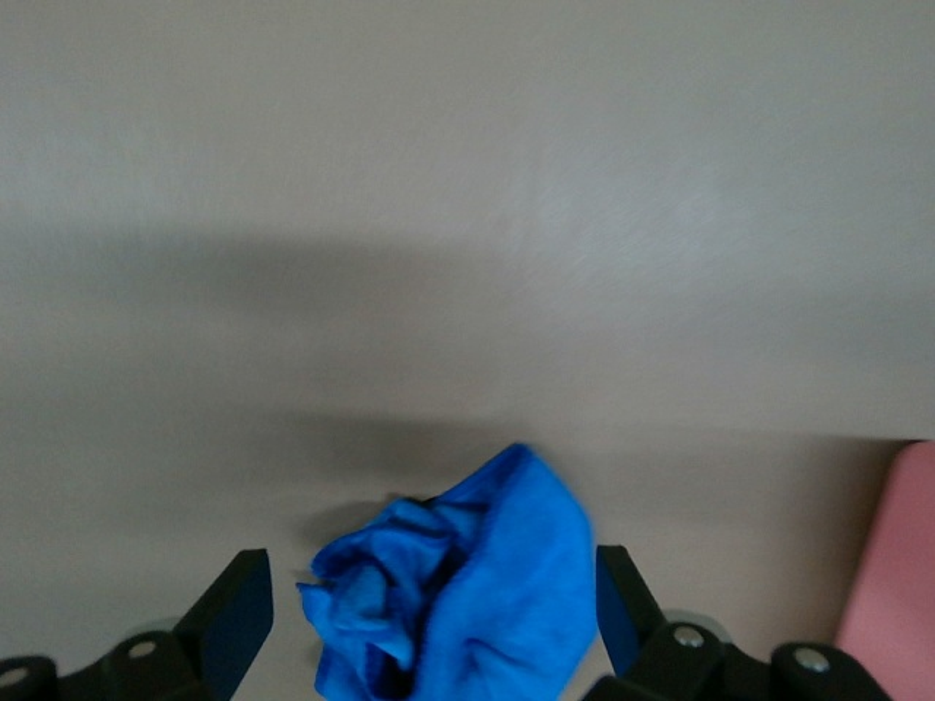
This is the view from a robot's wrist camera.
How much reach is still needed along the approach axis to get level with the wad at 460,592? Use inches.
Looks like 3.1 in.

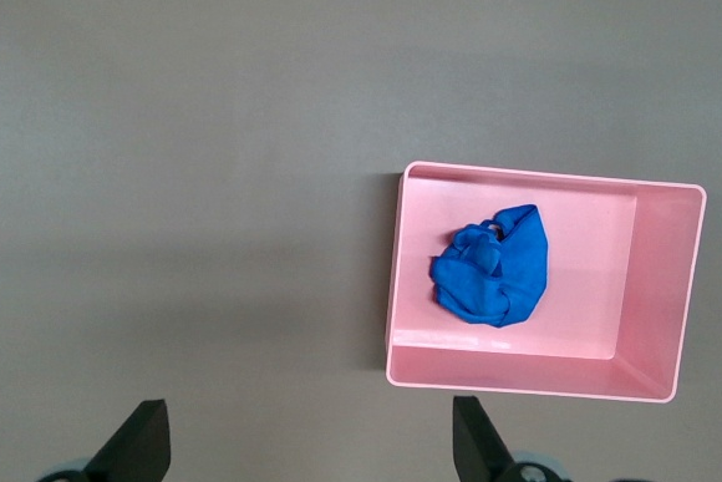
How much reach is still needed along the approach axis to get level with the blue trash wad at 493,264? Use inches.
Looks like 15.4 in.

